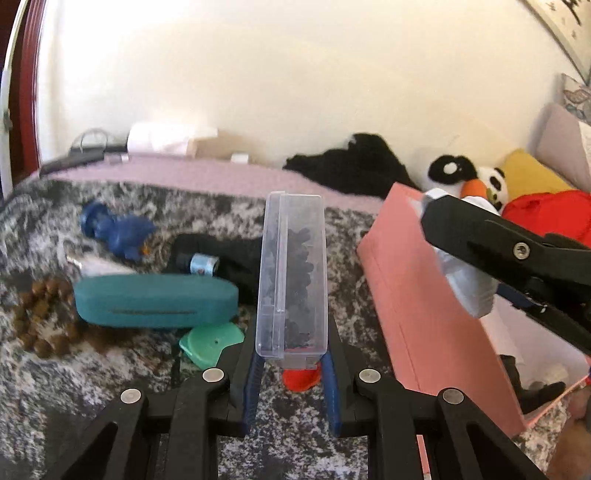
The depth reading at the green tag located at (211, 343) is 21.1 centimeters.
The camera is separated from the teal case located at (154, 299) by 18.3 centimeters.
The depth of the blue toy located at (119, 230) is 25.4 centimeters.
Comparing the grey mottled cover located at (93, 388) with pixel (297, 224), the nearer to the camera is pixel (297, 224).
